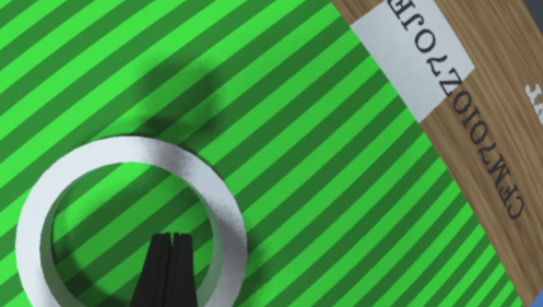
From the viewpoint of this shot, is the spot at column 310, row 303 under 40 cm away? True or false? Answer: true
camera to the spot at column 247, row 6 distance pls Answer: The spot at column 247, row 6 lies at roughly 21.2 cm from the camera.
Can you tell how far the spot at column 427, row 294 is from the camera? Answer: Relative to the camera, the spot at column 427, row 294 sits at a depth of 24.1 cm.
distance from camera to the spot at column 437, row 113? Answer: Measured from the camera, the spot at column 437, row 113 is 24.5 cm away.
